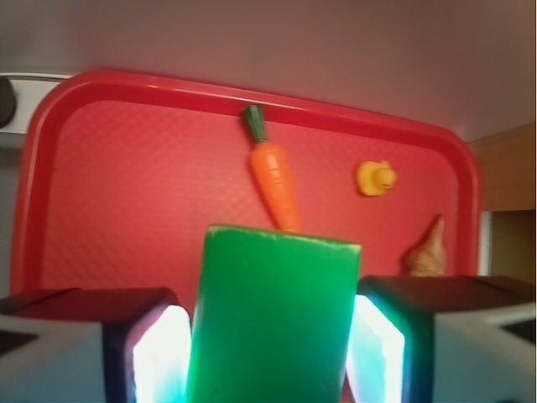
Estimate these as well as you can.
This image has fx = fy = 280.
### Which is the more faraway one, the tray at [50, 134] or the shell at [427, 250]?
The shell is farther.

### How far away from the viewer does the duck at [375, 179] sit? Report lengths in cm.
Depth: 25.4 centimetres.

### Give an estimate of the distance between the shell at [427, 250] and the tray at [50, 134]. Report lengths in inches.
My estimate is 13.6 inches.

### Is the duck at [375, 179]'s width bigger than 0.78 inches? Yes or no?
yes

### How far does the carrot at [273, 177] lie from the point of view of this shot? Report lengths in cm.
Around 23.0 centimetres.

